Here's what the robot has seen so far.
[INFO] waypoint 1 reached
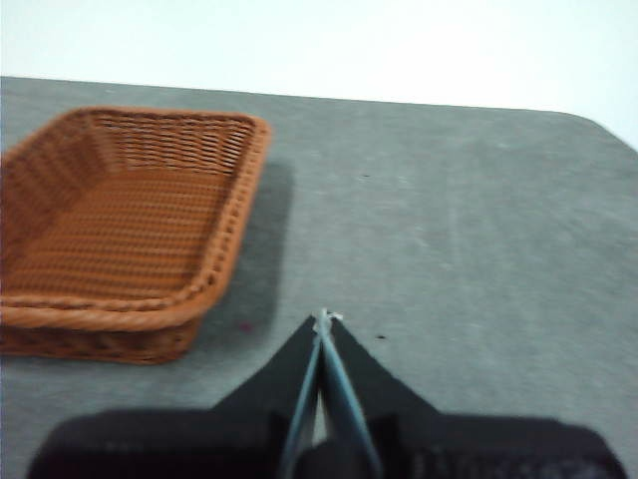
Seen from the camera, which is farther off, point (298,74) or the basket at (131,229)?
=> point (298,74)
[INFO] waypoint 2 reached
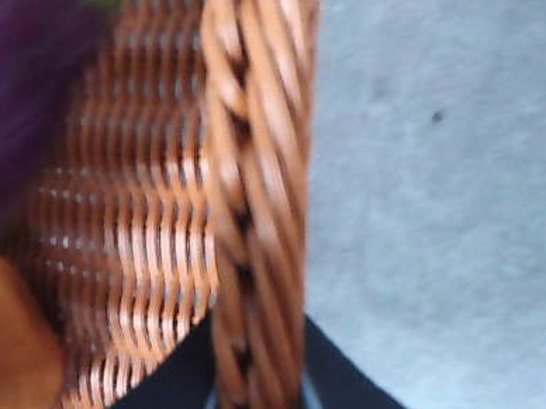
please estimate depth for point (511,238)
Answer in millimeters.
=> approximately 251 mm
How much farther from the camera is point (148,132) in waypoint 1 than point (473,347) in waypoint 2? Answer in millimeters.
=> 159 mm
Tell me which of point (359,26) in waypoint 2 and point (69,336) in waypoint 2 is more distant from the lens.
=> point (359,26) in waypoint 2
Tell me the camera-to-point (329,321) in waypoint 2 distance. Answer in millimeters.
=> approximately 275 mm
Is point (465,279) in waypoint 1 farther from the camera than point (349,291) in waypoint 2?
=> yes
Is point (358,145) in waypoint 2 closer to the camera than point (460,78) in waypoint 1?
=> yes
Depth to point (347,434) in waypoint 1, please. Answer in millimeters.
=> approximately 87 mm
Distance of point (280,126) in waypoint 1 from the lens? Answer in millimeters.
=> approximately 601 mm
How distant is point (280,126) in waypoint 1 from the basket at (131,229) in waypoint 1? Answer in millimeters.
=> approximately 292 mm
